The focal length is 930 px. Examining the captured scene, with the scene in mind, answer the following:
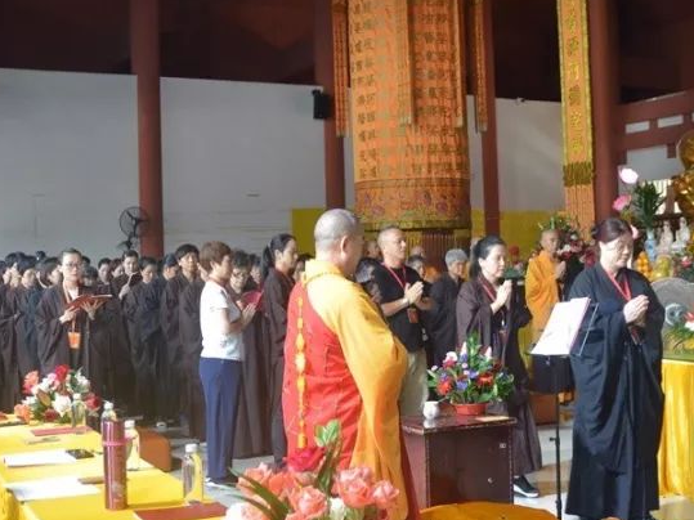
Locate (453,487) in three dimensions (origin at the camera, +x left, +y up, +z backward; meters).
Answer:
(-0.47, -0.99, -4.09)

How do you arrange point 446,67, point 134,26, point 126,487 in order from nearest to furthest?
point 126,487 < point 446,67 < point 134,26

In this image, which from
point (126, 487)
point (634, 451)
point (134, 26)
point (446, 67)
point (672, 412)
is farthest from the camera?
point (134, 26)

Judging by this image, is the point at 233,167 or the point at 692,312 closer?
the point at 692,312

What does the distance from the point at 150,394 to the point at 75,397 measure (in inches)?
193

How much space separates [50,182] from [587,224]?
6.97m

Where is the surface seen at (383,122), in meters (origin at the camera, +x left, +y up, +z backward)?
(-0.27, 1.03, -6.97)

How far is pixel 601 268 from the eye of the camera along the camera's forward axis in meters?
4.46

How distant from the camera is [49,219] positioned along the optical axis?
12.1m

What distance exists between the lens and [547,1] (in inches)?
661

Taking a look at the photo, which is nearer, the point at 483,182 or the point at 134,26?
the point at 134,26

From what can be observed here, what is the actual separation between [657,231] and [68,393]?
6.68 meters

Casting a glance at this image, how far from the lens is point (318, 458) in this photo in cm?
204

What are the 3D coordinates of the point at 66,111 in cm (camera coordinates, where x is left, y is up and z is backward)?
(377, 200, -1234)

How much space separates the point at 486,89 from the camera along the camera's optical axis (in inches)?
318

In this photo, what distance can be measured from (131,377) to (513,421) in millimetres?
5306

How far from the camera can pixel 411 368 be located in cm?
563

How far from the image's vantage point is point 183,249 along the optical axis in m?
7.73

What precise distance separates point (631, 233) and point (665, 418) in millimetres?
1408

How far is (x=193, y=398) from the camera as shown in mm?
7496

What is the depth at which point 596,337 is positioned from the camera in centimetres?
436

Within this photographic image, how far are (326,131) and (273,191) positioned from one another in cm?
121
